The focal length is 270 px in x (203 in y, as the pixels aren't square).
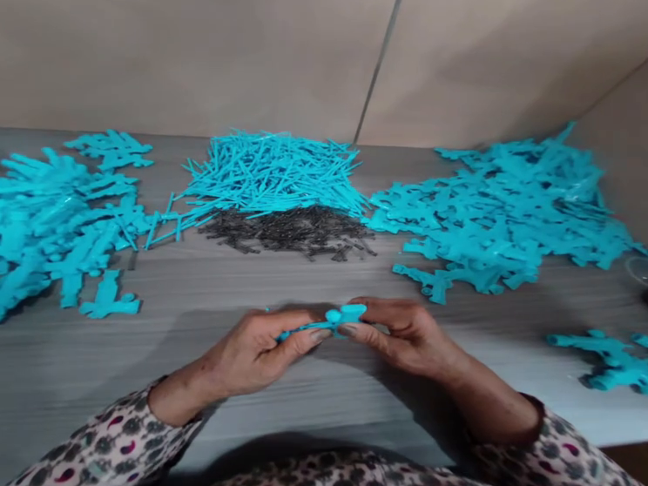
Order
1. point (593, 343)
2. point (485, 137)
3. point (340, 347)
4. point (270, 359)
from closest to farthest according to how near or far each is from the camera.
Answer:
point (270, 359)
point (340, 347)
point (593, 343)
point (485, 137)

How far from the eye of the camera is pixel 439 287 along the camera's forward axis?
0.36 m

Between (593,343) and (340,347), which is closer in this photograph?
(340,347)

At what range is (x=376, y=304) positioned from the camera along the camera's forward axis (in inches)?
9.20

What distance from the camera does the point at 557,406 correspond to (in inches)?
11.54

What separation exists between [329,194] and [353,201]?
4.2cm

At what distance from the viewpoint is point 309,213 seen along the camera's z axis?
0.42m

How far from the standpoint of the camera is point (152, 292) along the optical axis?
1.045 feet

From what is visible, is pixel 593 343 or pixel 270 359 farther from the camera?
pixel 593 343

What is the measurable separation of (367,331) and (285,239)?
216 millimetres

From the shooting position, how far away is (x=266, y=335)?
20.6 centimetres

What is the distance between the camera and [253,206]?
0.42 meters

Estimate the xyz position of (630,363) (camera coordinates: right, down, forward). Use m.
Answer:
(0.345, 0.182, 0.319)

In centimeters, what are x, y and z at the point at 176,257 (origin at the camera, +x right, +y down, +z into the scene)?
(-19.9, 2.7, 35.7)

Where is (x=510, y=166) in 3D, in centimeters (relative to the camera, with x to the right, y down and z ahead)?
(35.0, -19.0, 53.7)

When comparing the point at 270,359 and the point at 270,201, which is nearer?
the point at 270,359

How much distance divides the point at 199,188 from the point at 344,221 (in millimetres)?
242

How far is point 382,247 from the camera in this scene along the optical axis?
15.72 inches

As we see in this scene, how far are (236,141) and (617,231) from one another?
2.147 feet

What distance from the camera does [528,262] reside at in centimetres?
39.6

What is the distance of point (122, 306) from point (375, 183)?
529 mm

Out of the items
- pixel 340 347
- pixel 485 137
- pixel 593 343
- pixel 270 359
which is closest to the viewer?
pixel 270 359

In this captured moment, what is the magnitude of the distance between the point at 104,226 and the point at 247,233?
0.624ft
